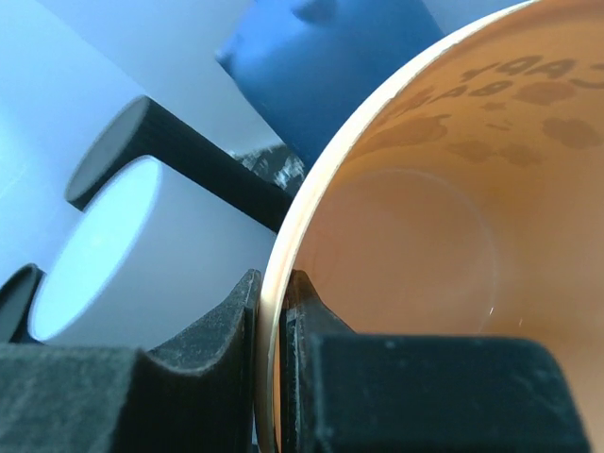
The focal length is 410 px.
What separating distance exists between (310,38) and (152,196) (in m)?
0.192

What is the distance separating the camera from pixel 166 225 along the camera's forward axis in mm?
330

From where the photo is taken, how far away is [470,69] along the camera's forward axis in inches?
5.47

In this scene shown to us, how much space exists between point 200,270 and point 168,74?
599 millimetres

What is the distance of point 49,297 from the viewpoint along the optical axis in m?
0.374

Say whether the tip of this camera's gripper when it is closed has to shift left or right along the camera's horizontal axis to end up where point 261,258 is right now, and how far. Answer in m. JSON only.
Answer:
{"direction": "left", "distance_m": 0.029}

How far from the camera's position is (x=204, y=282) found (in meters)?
0.344

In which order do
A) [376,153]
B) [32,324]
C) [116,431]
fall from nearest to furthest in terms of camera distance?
[116,431] < [376,153] < [32,324]

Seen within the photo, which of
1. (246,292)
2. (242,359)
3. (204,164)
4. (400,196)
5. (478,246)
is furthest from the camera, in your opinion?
(204,164)

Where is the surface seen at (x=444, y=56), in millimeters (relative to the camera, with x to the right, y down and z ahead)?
(43, -51, 123)

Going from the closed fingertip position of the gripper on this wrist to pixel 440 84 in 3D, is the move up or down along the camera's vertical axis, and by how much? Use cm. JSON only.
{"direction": "up", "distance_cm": 6.7}

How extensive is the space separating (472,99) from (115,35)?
0.789m

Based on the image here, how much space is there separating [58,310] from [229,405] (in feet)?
1.100

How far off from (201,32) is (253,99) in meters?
0.345

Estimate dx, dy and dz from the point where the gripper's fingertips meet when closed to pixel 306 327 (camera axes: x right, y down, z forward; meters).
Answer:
(0.011, 0.003, -0.062)

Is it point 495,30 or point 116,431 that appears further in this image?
point 495,30

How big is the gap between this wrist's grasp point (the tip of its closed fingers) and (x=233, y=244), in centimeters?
23.4

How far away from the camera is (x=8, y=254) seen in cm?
66.6

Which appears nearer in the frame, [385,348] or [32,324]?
[385,348]

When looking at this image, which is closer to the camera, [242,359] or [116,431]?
[116,431]

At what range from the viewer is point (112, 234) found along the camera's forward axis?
35.1cm

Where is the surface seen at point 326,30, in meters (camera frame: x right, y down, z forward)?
(0.021, -0.169, 0.353)

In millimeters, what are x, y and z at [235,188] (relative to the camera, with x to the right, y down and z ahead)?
(-96, -55, 587)

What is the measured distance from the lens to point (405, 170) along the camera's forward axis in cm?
18.7

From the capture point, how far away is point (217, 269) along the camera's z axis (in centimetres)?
35.5

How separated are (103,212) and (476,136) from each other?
0.356m

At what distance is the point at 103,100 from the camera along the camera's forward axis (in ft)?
2.619
